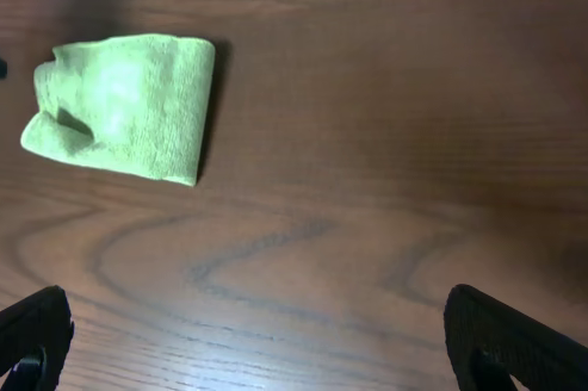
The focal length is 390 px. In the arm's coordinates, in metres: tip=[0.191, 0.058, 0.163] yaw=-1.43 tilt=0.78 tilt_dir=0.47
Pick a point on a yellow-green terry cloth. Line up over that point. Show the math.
Yellow-green terry cloth: at (123, 86)
Spot straight below the gripper: (332, 304)
Gap right in the image ≈ -0.146 m
Gap up in the image ≈ 0.160 m
Image right, in the arm's axes = (cos(yaw), sin(yaw)) = (cos(-1.43), sin(-1.43)) = (0.140, -0.990)
Image up, in the arm's axes = (-sin(yaw), cos(yaw)) = (0.990, 0.140)
Move = gap right × image right + gap up × image up = -0.146 × (0.140, -0.990) + 0.160 × (0.990, 0.140) = (0.138, 0.167) m
Target = tip + move = (0.191, 0.058) + (0.138, 0.167) = (0.329, 0.225) m
Distance to move = √(0.138² + 0.167²) = 0.217 m
Already lined up (within 0.02 m)? 0.217 ≥ 0.02, so no
